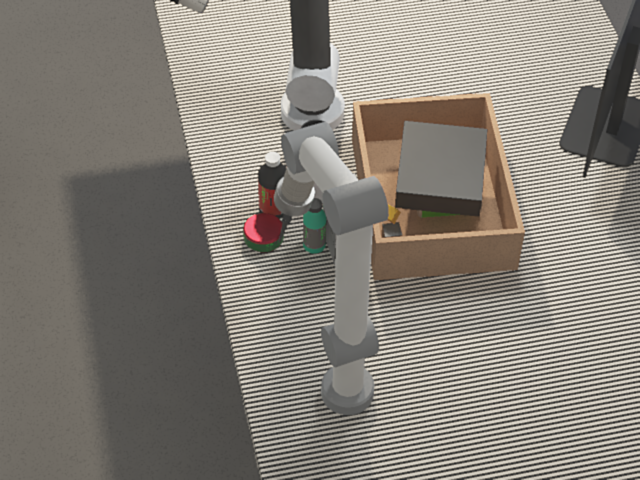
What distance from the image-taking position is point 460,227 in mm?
2968

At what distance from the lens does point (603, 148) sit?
311.0cm

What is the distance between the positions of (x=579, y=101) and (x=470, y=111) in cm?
29.0

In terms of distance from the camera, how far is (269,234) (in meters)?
2.908

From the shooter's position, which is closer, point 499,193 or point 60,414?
point 499,193

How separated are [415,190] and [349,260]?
0.555 meters

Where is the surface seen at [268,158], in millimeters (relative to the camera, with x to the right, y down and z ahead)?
(-105, -167, 2875)

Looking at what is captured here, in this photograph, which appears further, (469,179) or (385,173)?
(385,173)

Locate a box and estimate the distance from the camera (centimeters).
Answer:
(441, 168), 289.7 centimeters

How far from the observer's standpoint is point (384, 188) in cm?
303.7

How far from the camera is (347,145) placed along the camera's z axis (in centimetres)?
312.2

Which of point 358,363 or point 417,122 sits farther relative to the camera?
point 417,122

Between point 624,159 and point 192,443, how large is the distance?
1.258 m

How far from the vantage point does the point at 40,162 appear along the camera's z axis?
4076mm

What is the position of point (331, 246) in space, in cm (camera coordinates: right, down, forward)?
(2.4, 1.3, 289.3)

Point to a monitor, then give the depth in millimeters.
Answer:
(614, 94), 3063 millimeters

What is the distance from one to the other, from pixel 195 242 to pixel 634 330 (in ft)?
4.816

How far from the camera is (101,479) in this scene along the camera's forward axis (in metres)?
3.408

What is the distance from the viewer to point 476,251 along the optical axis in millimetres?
2839
